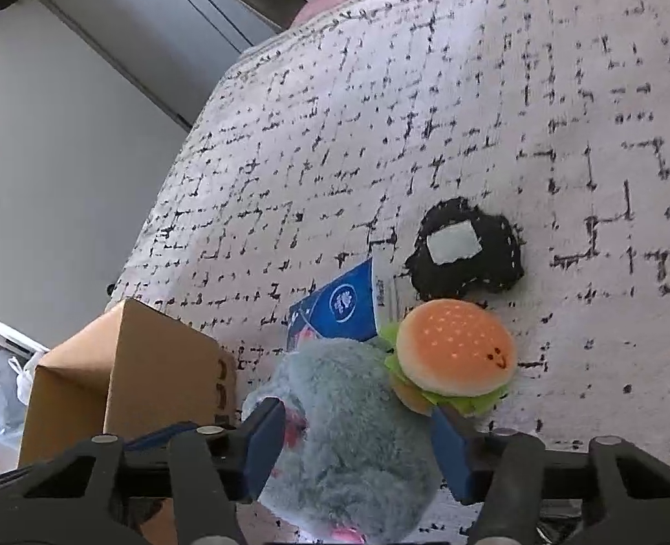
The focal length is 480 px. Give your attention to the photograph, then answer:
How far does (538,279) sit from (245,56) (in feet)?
2.007

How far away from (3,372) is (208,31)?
1.240 m

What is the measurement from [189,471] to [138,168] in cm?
167.1

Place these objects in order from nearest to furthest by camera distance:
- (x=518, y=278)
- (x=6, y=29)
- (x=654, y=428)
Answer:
(x=654, y=428), (x=518, y=278), (x=6, y=29)

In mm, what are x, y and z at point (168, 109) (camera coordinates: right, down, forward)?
(-619, -606, 1644)

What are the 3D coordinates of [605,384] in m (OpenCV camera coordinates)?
(0.111, 0.045, 0.172)

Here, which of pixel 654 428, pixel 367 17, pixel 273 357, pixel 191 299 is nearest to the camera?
pixel 654 428

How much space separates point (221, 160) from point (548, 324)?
409 millimetres

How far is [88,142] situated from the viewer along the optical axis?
140.5 centimetres

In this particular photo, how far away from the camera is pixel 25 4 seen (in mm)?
1172

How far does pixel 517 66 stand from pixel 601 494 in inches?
12.39

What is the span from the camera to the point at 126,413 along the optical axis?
241 mm

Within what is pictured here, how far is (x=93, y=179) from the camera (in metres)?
1.422

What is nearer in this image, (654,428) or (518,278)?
(654,428)

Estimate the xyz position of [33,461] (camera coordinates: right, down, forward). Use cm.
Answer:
(-23.9, 14.4, 30.3)

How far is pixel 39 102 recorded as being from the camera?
4.122 ft

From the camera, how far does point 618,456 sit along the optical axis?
0.074 meters

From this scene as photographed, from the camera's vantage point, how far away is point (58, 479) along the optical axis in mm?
72

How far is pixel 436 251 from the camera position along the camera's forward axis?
23.5 cm

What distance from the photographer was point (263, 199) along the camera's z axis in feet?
1.407

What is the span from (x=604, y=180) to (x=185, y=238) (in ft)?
1.300

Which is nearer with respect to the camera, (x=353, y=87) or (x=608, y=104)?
(x=608, y=104)

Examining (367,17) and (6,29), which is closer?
(367,17)
